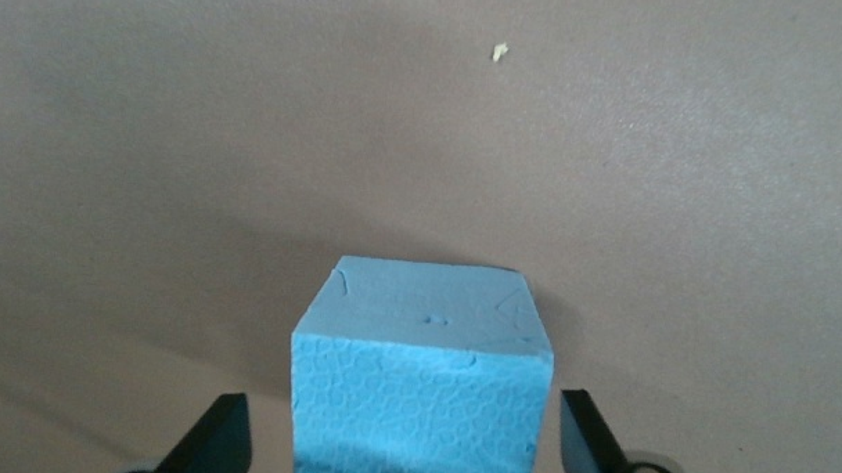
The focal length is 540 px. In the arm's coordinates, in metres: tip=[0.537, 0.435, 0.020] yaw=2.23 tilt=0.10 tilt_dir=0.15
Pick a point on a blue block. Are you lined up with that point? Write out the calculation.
Blue block: pixel (417, 408)
Spot straight below the gripper: (405, 404)
Offset right in the image ≈ 0.007 m
Offset up in the image ≈ 0.024 m
Image right, in the arm's axes = (cos(yaw), sin(yaw)) = (cos(2.23), sin(2.23)) = (-0.612, 0.790)
Image up, in the arm's axes = (-sin(yaw), cos(yaw)) = (-0.790, -0.612)
Move = offset right × image right + offset up × image up = 0.007 × (-0.612, 0.790) + 0.024 × (-0.790, -0.612) = (-0.023, -0.009) m
Target = tip + move = (0.537, 0.435) + (-0.023, -0.009) = (0.514, 0.426) m
Length of the move = √((-0.023)² + (-0.009)²) = 0.025 m
Lined up (within 0.02 m)? 0.025 ≥ 0.02, so no
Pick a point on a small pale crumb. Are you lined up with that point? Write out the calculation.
Small pale crumb: pixel (499, 50)
Spot straight below the gripper: (405, 404)
Offset right in the image ≈ 0.029 m
Offset up in the image ≈ 0.106 m
Image right, in the arm's axes = (cos(yaw), sin(yaw)) = (cos(2.23), sin(2.23)) = (-0.612, 0.790)
Image up, in the arm's axes = (-sin(yaw), cos(yaw)) = (-0.790, -0.612)
Move = offset right × image right + offset up × image up = 0.029 × (-0.612, 0.790) + 0.106 × (-0.790, -0.612) = (-0.101, -0.042) m
Target = tip + move = (0.537, 0.435) + (-0.101, -0.042) = (0.436, 0.393) m
Length of the move = √((-0.101)² + (-0.042)²) = 0.109 m
Lined up (within 0.02 m)? 0.109 ≥ 0.02, so no
